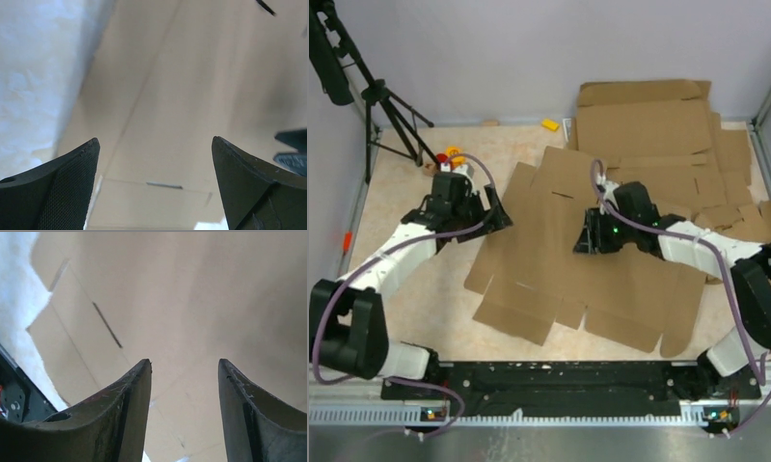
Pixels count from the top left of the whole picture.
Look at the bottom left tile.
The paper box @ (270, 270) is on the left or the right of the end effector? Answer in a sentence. Relative to my fingers, the paper box @ (270, 270) is on my right.
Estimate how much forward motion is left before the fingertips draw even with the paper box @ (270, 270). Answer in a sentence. The along-axis distance from the fingertips to the paper box @ (270, 270) works out to 0.066 metres.
